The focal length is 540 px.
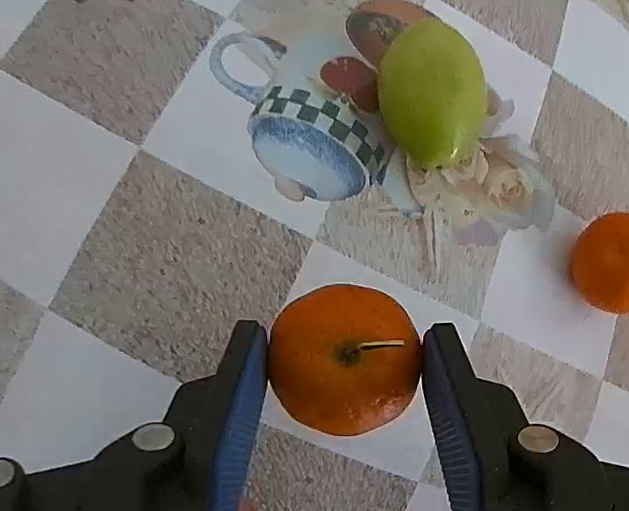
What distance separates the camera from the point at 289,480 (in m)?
0.16

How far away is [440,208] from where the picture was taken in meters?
0.20

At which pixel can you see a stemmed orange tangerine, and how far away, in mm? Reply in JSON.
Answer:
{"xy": [345, 360], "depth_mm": 113}

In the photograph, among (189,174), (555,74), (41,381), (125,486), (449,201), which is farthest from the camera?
(555,74)

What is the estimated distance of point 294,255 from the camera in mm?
178

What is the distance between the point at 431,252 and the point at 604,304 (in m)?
0.07

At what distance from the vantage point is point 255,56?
0.619ft

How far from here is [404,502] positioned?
0.556ft

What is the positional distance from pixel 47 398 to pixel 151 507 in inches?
3.91

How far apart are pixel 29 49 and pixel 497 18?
0.20 metres

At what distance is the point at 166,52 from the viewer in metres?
0.18

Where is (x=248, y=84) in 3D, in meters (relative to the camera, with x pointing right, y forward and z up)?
(-0.024, 0.186, 0.061)

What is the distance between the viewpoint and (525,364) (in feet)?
0.62

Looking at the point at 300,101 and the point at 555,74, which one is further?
the point at 555,74

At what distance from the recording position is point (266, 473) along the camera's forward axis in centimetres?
16.1

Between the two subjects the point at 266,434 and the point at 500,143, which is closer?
the point at 266,434

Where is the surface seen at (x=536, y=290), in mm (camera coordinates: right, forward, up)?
(86, 198, -15)

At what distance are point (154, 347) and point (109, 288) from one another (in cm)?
2.3
